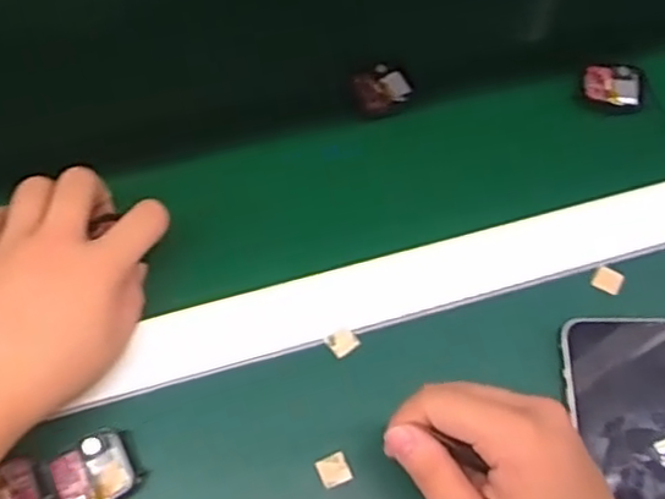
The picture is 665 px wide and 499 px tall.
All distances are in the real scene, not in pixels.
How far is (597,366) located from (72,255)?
292 millimetres

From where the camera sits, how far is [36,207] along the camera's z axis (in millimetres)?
417

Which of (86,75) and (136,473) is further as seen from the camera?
(86,75)

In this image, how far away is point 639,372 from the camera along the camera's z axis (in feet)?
1.40

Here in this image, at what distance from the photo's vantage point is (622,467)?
0.41 m

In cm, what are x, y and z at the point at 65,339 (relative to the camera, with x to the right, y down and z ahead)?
(-13.1, 4.4, 38.0)

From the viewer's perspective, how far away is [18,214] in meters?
0.42

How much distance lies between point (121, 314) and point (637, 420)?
29.1cm

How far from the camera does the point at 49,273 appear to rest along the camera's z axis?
38.7cm

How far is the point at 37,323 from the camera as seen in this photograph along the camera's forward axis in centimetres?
37.5

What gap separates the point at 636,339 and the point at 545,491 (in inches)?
6.23

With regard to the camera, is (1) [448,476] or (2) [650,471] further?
(2) [650,471]

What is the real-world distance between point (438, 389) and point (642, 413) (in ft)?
0.49

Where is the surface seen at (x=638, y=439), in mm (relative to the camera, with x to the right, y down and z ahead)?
(171, 106, 413)

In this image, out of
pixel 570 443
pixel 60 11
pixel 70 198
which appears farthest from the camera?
pixel 60 11

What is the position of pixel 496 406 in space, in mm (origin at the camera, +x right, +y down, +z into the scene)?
(72, 69, 330)

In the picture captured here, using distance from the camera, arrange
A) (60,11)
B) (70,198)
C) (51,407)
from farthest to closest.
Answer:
1. (60,11)
2. (70,198)
3. (51,407)

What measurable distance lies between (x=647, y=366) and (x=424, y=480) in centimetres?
17.2

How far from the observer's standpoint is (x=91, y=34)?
1.06 meters

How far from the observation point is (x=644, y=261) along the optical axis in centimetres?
46.0

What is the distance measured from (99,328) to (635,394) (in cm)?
29.6

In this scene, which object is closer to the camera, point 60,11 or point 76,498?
point 76,498

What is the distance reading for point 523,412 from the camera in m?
0.33
